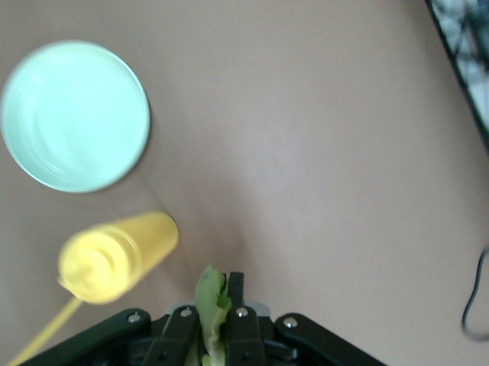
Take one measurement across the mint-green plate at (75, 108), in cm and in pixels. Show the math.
Physical span ≈ 19.7 cm
Opposite edges: (22, 168), (126, 64)
Span in pixels = sqrt((126 - 22)^2 + (168 - 64)^2) = 147 px
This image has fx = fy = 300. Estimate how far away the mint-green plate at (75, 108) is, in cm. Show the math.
Depth = focal length * physical span / span in pixels = 300 * 19.7 / 147 = 40.2 cm
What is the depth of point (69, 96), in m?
0.41
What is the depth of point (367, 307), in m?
0.41
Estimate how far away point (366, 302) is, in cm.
41.5
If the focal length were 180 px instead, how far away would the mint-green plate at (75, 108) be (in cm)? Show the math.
Depth = focal length * physical span / span in pixels = 180 * 19.7 / 147 = 24.1 cm
